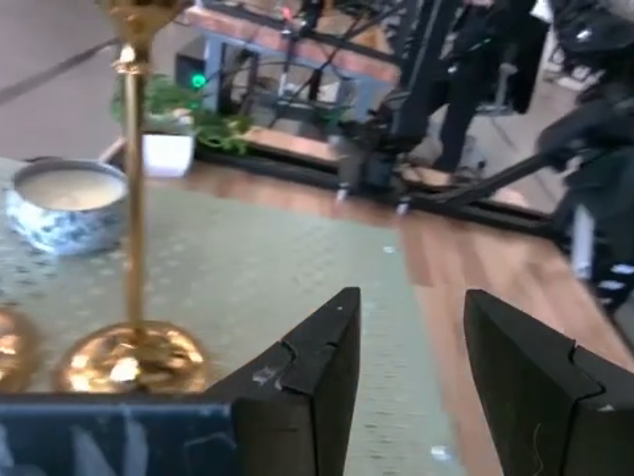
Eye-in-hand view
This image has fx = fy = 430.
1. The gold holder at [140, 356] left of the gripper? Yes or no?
yes
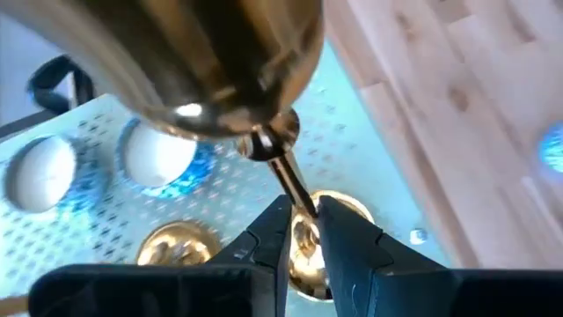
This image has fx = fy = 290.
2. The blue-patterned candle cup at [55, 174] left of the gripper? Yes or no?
yes
